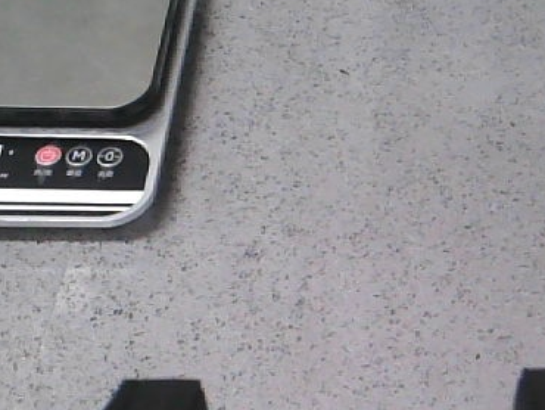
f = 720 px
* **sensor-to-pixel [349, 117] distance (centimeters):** 39.4
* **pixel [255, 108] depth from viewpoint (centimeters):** 40.2
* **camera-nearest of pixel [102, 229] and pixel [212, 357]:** pixel [212, 357]
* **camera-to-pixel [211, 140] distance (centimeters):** 38.9
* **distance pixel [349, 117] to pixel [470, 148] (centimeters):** 6.7
